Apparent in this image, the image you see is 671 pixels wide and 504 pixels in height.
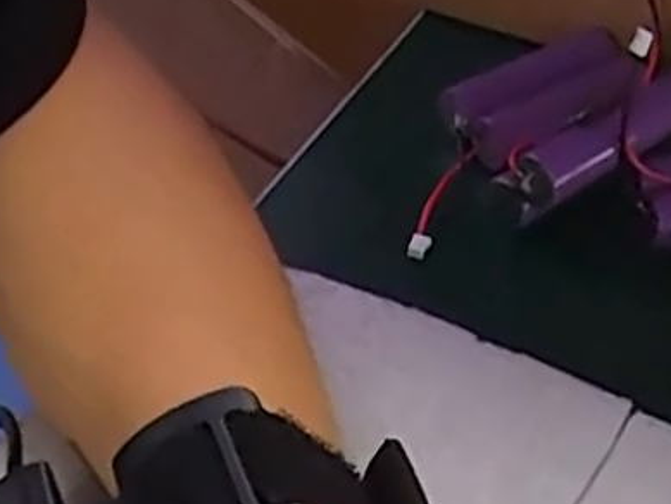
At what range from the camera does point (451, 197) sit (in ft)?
1.30

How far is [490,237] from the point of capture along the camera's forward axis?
38.8 centimetres

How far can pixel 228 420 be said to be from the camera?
0.21m

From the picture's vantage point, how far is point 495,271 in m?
0.39

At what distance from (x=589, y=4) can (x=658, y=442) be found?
0.543ft

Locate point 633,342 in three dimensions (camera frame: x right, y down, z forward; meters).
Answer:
(0.102, 0.031, 0.369)

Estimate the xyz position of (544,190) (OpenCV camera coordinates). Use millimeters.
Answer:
(62, -18, 327)

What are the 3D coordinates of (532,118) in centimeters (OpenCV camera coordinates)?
(6.1, -4.1, 34.3)

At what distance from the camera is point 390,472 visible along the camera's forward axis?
22.2 cm

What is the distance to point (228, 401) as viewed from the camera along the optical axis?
209 mm

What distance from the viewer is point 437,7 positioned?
0.42 metres

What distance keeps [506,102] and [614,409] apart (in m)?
0.11

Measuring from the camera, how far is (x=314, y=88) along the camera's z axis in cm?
66.6

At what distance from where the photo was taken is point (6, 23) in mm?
288
